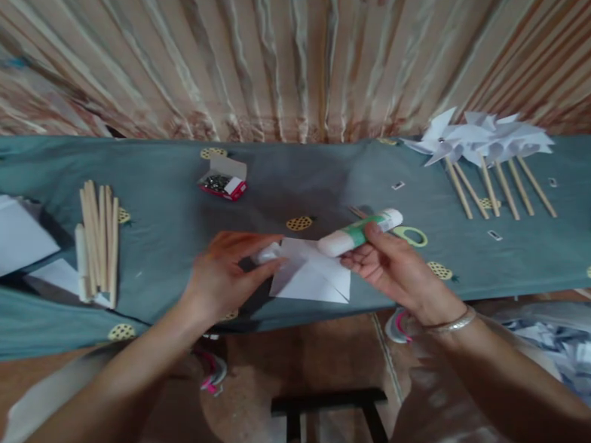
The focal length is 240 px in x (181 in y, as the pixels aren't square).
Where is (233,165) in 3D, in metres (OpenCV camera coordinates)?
(-0.082, -0.099, 0.348)

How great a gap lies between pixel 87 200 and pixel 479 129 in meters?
0.592

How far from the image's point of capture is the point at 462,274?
1.011 feet

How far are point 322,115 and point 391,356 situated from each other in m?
0.898

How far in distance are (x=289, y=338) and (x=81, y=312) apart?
20.70 inches

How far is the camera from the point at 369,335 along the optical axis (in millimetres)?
642

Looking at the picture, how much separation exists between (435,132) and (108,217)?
1.700 ft

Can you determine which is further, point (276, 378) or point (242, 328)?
point (276, 378)

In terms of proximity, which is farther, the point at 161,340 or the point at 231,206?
the point at 231,206

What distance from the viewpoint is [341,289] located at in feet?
0.967

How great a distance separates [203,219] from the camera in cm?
34.8

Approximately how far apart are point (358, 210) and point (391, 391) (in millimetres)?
673

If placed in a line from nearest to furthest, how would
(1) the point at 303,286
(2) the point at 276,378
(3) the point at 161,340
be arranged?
(3) the point at 161,340 → (1) the point at 303,286 → (2) the point at 276,378

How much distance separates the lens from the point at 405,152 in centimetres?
41.3

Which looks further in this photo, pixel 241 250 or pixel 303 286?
pixel 303 286

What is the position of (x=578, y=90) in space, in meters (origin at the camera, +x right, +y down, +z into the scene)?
(0.868, -0.528, 0.732)

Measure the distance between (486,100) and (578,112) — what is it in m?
0.425

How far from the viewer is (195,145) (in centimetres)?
40.1

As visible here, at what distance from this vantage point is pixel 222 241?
0.243m

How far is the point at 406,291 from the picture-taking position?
0.226m

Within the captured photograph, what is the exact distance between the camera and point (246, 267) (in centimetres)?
25.5

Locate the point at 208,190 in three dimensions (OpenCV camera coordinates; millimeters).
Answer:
(-121, -56, 361)

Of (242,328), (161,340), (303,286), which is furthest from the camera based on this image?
(242,328)
